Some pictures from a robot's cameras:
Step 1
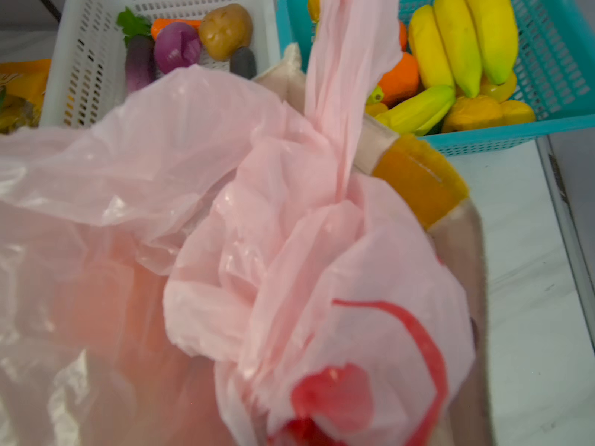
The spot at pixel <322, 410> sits 6.9 centimeters from the camera.
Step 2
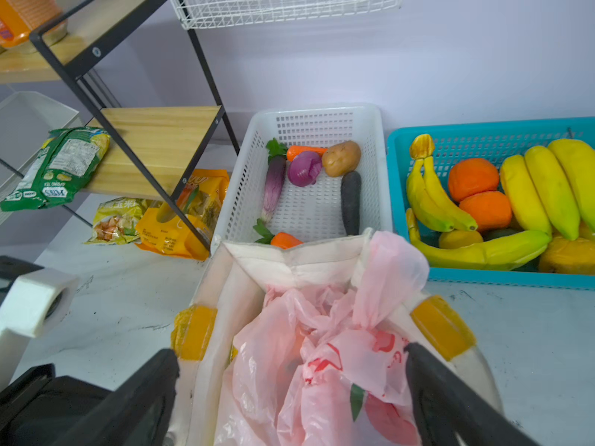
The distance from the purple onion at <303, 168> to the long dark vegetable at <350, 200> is 10.9 centimeters.
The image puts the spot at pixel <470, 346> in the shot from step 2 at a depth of 17.0 centimeters.
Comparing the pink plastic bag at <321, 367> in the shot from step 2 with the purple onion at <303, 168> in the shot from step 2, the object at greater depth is the purple onion.
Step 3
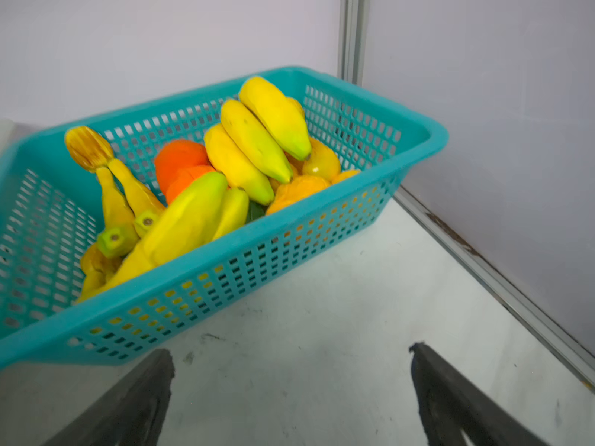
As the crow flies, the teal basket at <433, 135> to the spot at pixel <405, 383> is 17.7 centimeters.
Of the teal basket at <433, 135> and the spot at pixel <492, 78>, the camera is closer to the teal basket at <433, 135>.
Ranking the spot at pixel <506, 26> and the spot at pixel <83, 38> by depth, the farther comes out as the spot at pixel <83, 38>.
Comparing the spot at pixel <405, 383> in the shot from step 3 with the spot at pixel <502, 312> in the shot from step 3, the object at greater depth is the spot at pixel <502, 312> in the shot from step 3.
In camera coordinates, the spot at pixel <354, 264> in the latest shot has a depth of 25.3 centimeters.
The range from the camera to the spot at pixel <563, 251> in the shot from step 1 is 33.6 centimeters.
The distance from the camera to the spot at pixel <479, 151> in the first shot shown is 35.8 centimeters.
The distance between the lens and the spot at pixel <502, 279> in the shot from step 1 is 32.5 centimeters.
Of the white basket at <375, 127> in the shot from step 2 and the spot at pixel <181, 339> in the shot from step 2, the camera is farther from the white basket at <375, 127> in the shot from step 2.
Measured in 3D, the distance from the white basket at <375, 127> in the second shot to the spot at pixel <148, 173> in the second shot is 38.1 centimeters.
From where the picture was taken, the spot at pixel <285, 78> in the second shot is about 50.8 centimeters away.
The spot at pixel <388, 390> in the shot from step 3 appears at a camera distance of 18.2 centimeters.
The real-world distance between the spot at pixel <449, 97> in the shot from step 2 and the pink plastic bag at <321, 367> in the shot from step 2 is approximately 48.3 centimeters.
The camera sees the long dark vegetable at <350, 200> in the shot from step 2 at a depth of 46.1 centimeters.
